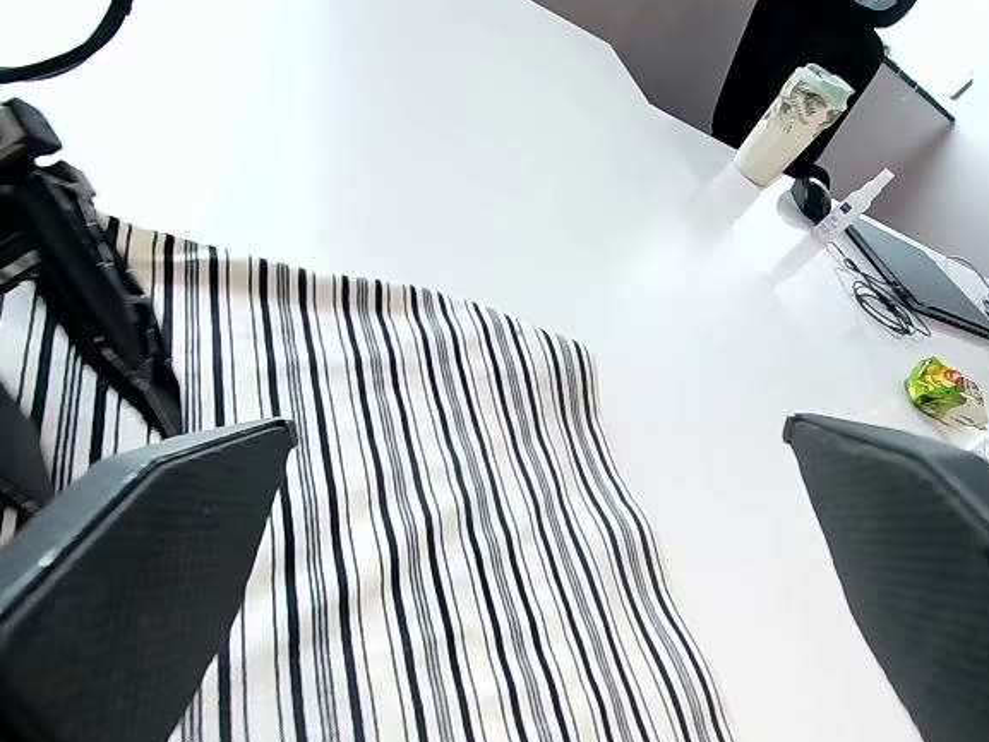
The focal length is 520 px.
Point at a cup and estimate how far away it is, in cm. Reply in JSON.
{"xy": [791, 108], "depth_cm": 75.0}
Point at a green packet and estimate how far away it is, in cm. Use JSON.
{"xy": [940, 388], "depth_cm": 57.5}
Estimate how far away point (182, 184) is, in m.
0.270
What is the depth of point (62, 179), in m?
0.175
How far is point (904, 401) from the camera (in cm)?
58.8
